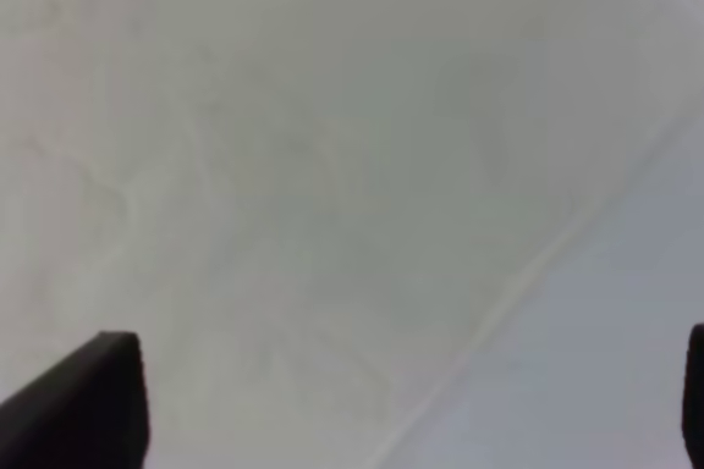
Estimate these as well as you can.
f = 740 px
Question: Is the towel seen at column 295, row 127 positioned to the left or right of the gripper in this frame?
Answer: left

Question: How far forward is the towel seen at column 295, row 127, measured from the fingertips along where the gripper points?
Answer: 10.4cm

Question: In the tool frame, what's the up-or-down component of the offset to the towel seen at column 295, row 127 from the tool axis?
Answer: 0.5cm up

